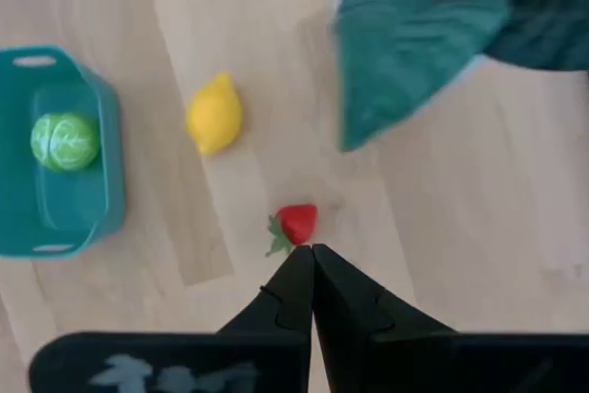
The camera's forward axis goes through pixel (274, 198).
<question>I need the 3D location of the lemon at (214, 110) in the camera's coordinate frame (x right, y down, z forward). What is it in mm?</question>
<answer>(-47, -63, 259)</answer>
